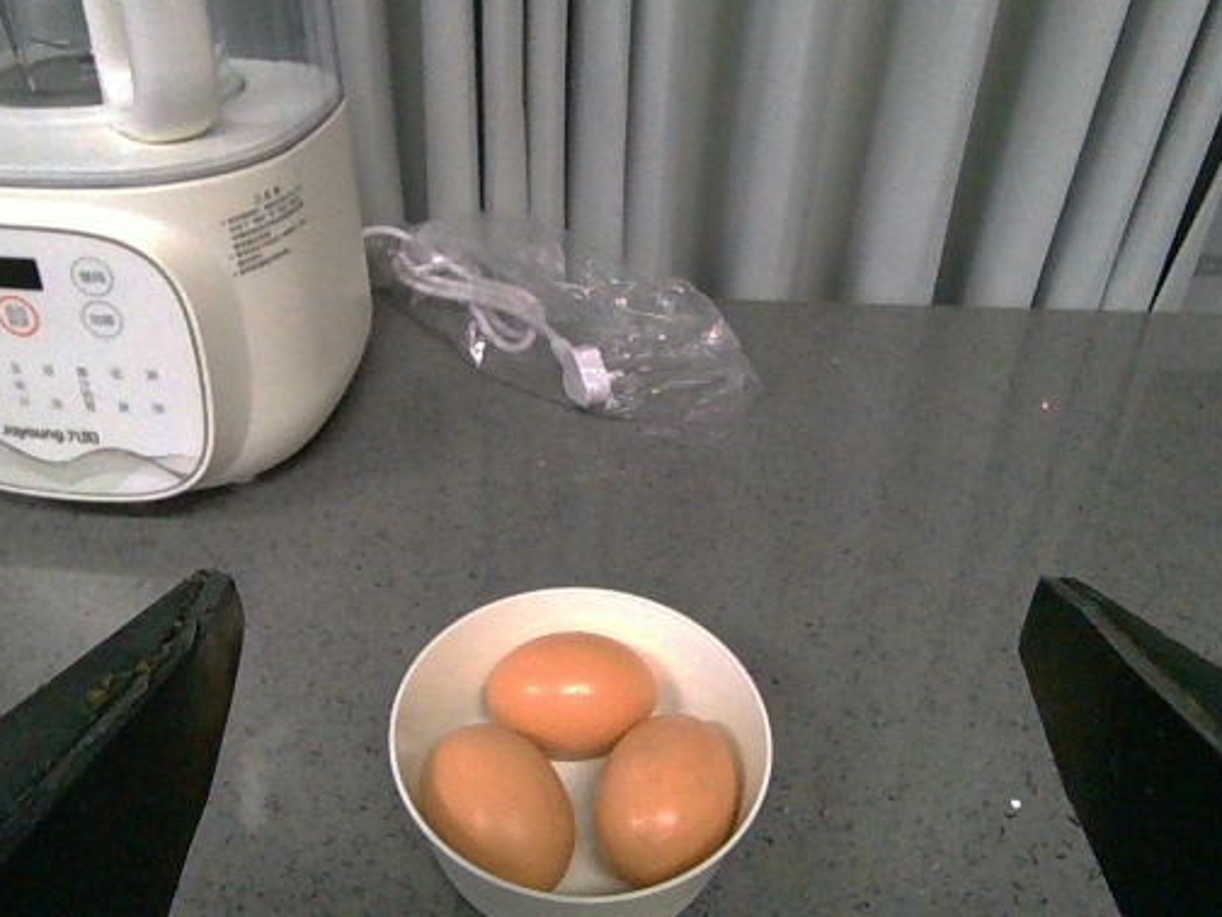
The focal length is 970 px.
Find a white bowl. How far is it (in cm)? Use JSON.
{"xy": [592, 908], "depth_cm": 25.7}
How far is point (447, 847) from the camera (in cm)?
26.5
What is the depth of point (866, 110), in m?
0.64
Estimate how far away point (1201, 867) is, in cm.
7.7
